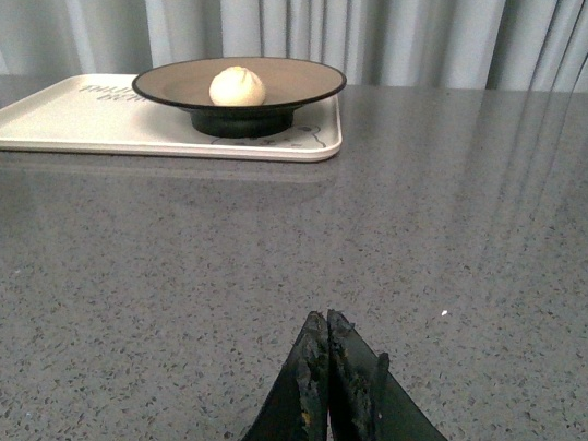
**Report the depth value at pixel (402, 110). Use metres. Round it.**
0.56 m

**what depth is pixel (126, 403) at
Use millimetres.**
178 mm

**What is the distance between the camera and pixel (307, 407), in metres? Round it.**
0.07 m

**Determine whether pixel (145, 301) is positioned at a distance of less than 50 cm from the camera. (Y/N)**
Y

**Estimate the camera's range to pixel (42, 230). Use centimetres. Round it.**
29 cm

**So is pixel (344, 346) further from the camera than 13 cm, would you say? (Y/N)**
N

